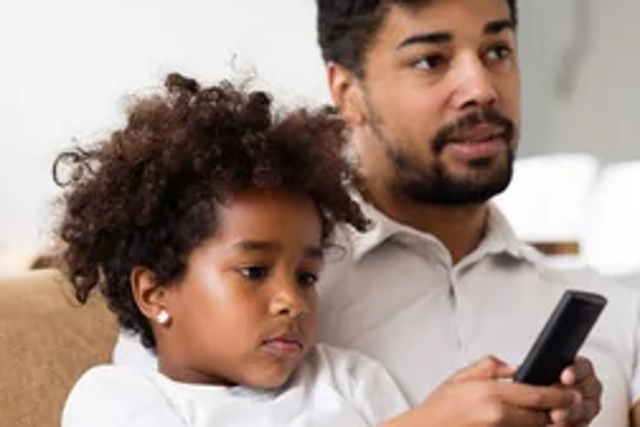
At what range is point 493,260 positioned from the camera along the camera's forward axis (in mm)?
1940

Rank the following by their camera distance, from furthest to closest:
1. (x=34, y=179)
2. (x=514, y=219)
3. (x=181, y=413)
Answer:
(x=34, y=179) > (x=514, y=219) > (x=181, y=413)

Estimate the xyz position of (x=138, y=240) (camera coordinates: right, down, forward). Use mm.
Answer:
(-153, 22, 1687)

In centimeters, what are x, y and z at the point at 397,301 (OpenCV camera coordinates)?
(7, 8, 190)

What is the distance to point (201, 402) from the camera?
63.7 inches

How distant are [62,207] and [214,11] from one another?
14.5ft

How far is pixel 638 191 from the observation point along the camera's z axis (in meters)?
4.53

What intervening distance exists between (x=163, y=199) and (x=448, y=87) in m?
0.34

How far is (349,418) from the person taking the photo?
5.44 feet

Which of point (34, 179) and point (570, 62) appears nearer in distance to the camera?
point (34, 179)

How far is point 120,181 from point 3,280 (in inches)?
10.5

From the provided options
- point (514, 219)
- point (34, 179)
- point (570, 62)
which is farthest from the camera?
point (570, 62)

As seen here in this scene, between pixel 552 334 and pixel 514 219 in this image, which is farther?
pixel 514 219

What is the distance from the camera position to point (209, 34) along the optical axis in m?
6.16

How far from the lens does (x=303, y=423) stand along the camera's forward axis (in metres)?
1.63

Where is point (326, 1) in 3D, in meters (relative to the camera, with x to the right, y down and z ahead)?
(0.01, -0.21, 2.00)

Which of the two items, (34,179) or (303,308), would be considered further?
(34,179)

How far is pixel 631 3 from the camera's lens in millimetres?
8127

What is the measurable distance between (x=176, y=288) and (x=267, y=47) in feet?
14.9

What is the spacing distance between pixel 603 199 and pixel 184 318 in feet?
10.2

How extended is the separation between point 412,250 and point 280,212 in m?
0.30

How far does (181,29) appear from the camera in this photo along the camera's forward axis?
20.2 feet

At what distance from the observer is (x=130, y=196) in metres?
1.69
